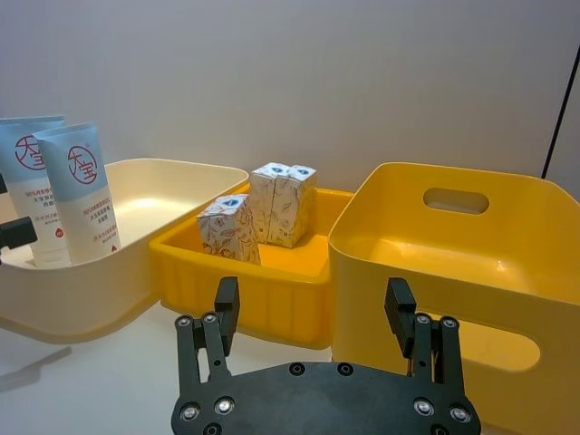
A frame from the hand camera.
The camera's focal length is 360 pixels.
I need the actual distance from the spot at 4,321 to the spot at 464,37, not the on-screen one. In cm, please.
56.7cm
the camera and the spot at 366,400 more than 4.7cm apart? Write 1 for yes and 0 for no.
1
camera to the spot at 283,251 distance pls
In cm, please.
47.6cm
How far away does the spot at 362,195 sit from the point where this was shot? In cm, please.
37.7cm
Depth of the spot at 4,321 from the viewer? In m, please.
0.335m
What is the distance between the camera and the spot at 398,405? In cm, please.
10.7cm
